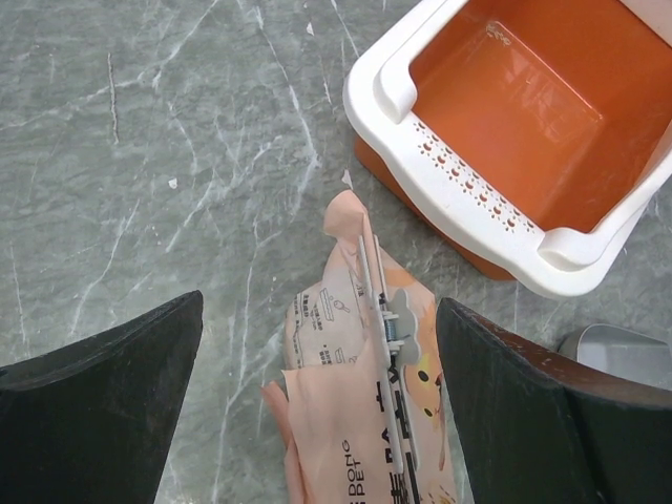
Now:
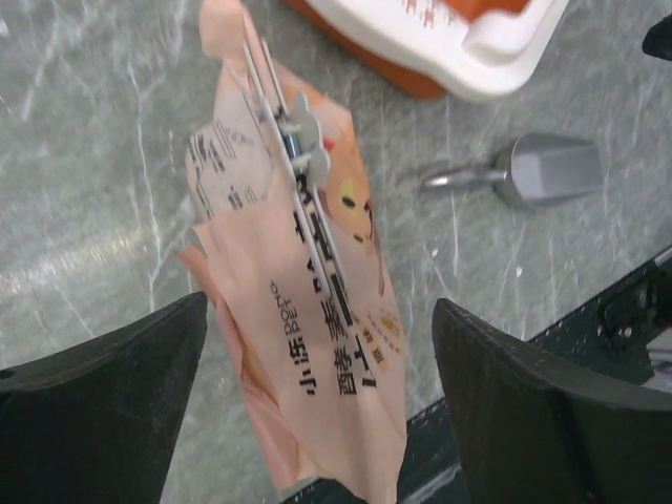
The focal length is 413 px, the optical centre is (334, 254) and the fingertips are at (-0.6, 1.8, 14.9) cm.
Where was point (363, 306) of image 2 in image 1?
[425, 481]
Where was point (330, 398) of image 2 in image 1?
out of view
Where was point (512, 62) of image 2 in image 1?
[584, 270]
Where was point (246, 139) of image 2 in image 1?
[345, 307]
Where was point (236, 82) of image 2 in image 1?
[346, 260]
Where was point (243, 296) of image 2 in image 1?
[314, 445]
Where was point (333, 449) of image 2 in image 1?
out of view
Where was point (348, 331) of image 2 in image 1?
out of view
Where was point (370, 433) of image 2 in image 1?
out of view
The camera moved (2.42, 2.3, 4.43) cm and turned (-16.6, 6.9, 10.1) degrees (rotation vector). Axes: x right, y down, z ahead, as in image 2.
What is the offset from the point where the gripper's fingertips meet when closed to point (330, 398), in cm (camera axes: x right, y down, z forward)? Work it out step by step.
Same point in image 1: out of view, so can't triangulate
Depth by eye ≈ 21.6 cm
Right of the camera = (x - centre x) × depth / focal length = (330 - 334) × 21.6 / 413 = -0.2 cm
Down from the camera = (y - centre y) × depth / focal length = (398 - 254) × 21.6 / 413 = 7.5 cm
Offset = (right, down, depth) - fingertips = (-0.2, 7.5, 21.6) - (-0.6, 1.8, 14.9) = (0.4, 5.7, 6.7) cm
Between the fingers? no
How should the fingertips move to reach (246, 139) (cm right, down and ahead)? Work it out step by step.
Same point in image 1: (345, 307)
Lens distortion: small
Corrected for the turn = (345, 307) rotated by (16.6, -6.9, -10.1) degrees = (294, 189)
Parallax in y = 189 - 139 = 50 px
Pixels from centre = 189 - 254 = -65 px
Depth = (focal length × move down - pixels from centre × move ahead) / parallax = (413 × 2.3 - (-65) × 4.43) / 50 = (949.9 - (-287.95)) / 50 = 1237.85 / 50 = 24.8 cm
Right of the camera = (x - centre x) × depth / focal length = (246 - 334) × 24.8 / 413 = -5.3 cm
Down from the camera = (y - centre y) × depth / focal length = (139 - 254) × 24.8 / 413 = -6.9 cm
Offset = (right, down, depth) - fingertips = (-5.3, -6.9, 24.8) - (-0.6, 1.8, 14.9) = (-4.7, -8.7, 9.9) cm
Between the fingers? no
